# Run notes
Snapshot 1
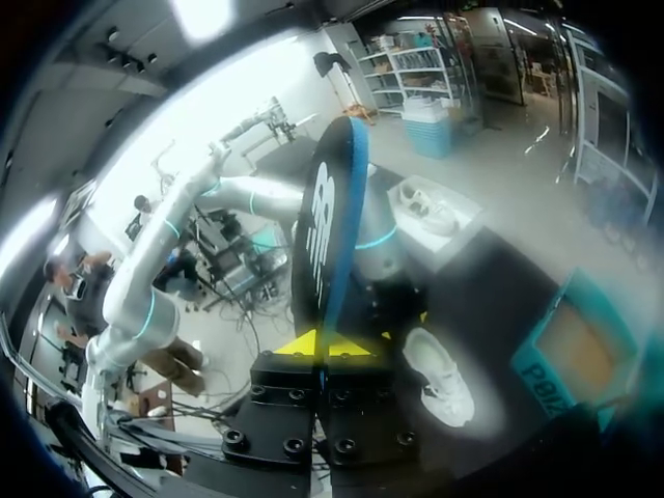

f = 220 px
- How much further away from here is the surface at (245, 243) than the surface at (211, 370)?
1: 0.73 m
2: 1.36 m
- 1
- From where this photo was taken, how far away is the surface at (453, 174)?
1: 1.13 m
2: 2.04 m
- 2
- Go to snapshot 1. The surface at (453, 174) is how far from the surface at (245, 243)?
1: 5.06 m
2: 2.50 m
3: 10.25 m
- 2
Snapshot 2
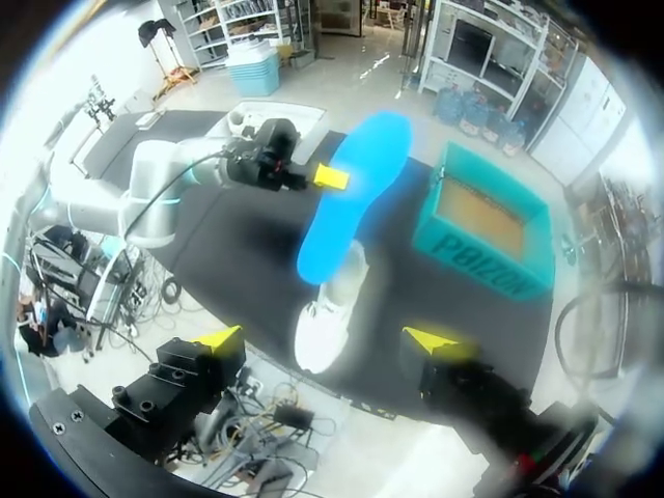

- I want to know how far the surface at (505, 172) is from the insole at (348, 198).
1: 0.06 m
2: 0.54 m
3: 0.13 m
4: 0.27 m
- 2
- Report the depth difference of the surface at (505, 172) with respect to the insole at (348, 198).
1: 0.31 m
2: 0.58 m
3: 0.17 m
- 3
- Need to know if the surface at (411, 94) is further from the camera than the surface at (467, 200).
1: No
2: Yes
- 2
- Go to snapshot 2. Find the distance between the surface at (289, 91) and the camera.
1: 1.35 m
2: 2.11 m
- 2
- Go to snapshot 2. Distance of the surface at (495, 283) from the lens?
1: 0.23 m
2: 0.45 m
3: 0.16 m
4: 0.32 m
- 2
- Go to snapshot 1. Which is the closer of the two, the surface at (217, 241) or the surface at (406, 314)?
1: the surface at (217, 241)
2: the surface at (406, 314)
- 2
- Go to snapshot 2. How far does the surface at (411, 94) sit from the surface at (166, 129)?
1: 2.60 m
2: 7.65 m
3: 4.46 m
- 1
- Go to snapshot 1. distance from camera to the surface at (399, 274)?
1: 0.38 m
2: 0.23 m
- 1
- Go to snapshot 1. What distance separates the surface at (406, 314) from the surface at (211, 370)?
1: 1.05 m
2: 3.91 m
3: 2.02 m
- 3
